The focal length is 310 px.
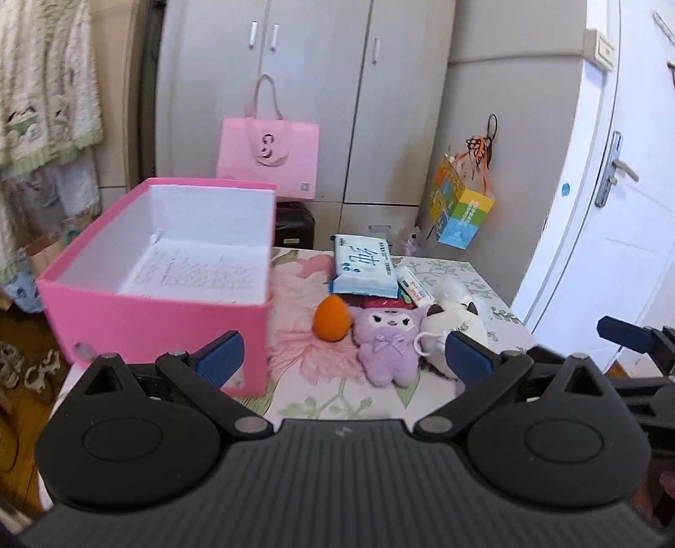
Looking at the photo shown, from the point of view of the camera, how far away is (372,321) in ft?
1.08

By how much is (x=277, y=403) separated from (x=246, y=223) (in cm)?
28.7

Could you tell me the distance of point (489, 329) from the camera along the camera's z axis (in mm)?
394

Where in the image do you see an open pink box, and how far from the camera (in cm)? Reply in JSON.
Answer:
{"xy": [160, 321], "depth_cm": 19.6}

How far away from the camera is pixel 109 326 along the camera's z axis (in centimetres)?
19.1

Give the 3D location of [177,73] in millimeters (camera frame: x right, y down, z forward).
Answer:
(-535, -610, 796)

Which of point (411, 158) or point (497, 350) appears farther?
point (411, 158)

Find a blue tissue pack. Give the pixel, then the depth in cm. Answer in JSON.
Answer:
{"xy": [365, 270], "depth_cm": 38.0}

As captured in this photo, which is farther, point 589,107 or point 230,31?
point 230,31

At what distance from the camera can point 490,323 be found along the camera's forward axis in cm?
40.7

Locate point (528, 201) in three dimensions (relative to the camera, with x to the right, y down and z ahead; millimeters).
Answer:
(494, -155, 715)

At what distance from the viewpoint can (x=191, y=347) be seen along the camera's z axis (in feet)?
0.70

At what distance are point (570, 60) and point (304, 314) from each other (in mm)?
830

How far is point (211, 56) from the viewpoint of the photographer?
80.2 cm

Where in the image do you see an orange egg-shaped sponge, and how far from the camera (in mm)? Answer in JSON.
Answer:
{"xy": [332, 318], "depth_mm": 324}

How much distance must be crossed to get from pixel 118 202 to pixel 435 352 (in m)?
0.40

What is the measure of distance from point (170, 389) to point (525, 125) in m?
0.94

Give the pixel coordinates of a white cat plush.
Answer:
(454, 327)

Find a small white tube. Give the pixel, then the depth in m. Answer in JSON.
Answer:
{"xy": [416, 287], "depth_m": 0.383}

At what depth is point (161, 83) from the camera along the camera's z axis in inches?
31.25

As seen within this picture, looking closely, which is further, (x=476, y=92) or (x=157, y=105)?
(x=476, y=92)

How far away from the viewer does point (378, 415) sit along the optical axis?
10.25 inches

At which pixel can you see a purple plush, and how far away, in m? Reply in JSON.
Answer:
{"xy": [387, 346], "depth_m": 0.301}
